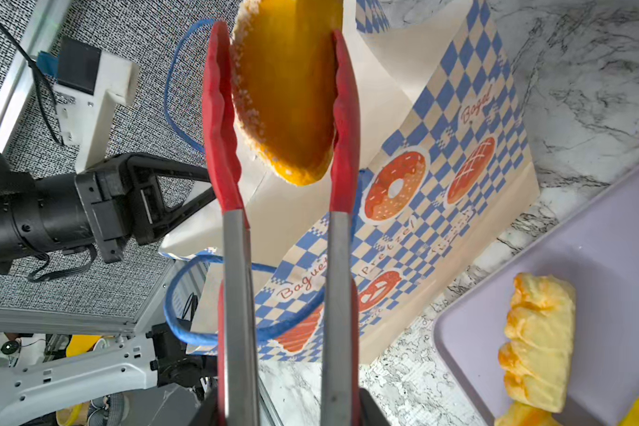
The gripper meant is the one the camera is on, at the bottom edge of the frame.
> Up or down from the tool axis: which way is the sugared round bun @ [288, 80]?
up
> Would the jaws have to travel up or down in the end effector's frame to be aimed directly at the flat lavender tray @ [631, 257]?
down
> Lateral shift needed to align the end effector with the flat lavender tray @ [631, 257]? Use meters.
right by 0.317 m
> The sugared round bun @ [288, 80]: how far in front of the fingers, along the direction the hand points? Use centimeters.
approximately 5.7 cm
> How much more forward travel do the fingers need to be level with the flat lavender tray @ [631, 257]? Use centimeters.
approximately 18.0 cm
